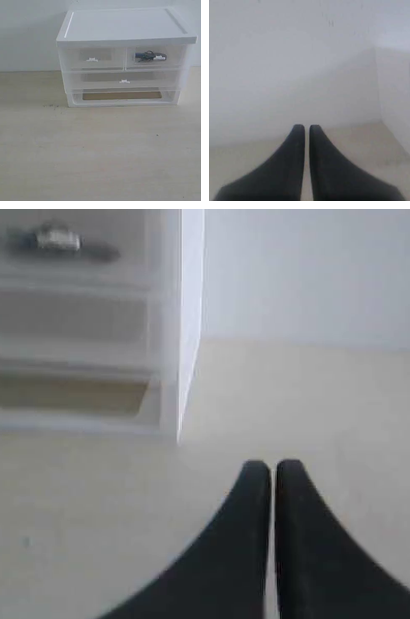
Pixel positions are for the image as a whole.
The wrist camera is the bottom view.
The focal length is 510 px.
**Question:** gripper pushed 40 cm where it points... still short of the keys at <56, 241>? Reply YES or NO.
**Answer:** NO

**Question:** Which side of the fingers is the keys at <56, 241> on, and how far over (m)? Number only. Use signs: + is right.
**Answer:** -0.170

